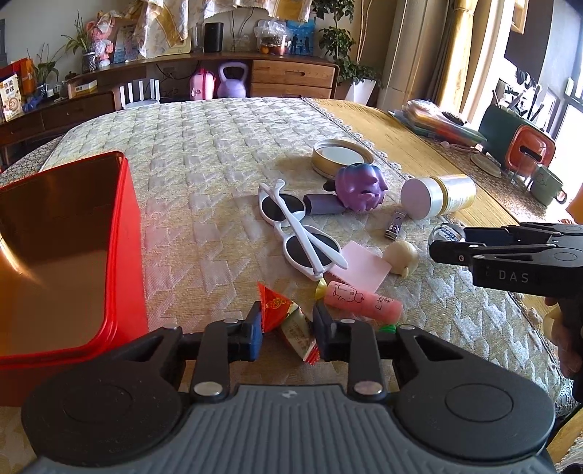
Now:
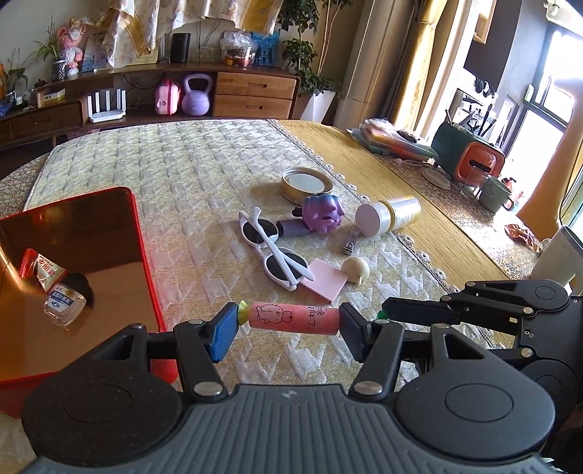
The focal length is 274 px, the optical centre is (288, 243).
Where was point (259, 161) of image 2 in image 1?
[290, 135]
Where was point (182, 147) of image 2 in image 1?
[204, 122]
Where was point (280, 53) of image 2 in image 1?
[316, 42]
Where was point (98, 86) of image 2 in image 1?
[131, 77]
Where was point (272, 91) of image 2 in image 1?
[311, 79]
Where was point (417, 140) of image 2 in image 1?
[464, 123]
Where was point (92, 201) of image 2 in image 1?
[83, 169]
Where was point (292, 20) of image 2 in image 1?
[327, 8]
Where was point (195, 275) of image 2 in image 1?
[193, 257]
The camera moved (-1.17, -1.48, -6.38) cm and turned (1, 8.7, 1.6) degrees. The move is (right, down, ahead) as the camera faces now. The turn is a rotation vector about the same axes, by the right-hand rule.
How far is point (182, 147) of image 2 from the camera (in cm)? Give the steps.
Same point in image 1: (204, 122)
Lens distortion: too large to triangulate
Depth: about 44.4 cm
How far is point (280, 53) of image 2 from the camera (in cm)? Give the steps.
Same point in image 1: (316, 42)
Lens distortion: too large to triangulate
Depth: about 157.2 cm
